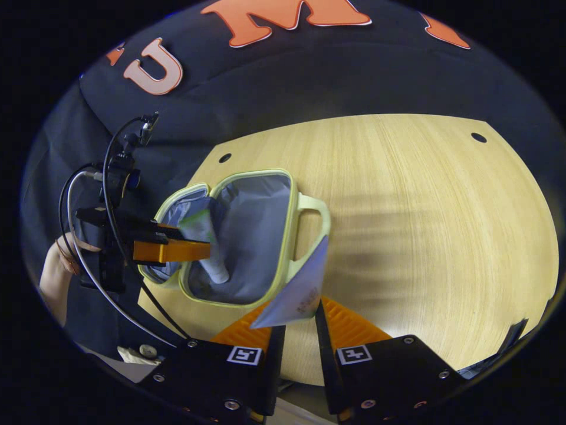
Relative to the camera, is the spot at (424, 235) farther off than the spot at (231, 235)? Answer: No
Relative to the camera, is the spot at (410, 178) farther off than the spot at (361, 291)? Answer: Yes
Relative to the camera, is the spot at (402, 330) farther off than the spot at (335, 244)? Answer: No
What depth would a depth sensor at the camera report for the spot at (284, 128)? Use centimeters. Answer: It's roughly 61.4 cm from the lens.
